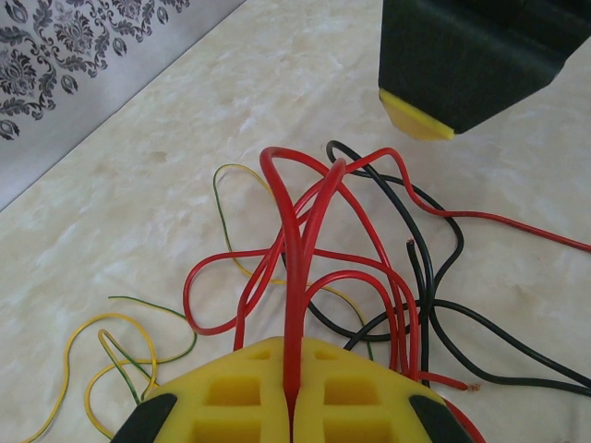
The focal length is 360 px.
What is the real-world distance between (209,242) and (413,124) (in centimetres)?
14.0

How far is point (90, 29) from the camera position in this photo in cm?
29.4

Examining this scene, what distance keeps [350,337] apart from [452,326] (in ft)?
0.165

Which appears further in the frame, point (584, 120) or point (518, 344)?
point (584, 120)

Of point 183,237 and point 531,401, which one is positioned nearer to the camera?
point 531,401

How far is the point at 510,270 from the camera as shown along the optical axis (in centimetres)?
18.9

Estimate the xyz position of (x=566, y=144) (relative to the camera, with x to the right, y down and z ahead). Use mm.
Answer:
(181, -52, 235)

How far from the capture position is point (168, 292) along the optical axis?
0.691ft

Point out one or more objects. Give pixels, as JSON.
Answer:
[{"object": "red strand", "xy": [295, 305]}]

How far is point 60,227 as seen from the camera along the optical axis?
0.254 meters

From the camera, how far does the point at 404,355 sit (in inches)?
6.55

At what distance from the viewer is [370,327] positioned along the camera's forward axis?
0.585 feet

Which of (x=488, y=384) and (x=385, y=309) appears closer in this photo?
(x=488, y=384)

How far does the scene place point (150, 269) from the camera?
0.222 metres

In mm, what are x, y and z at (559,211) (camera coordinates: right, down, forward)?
(155, -7, 206)

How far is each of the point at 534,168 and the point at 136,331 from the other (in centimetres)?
25.8

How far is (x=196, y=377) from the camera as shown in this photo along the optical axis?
7.1cm

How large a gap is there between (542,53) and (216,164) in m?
0.209
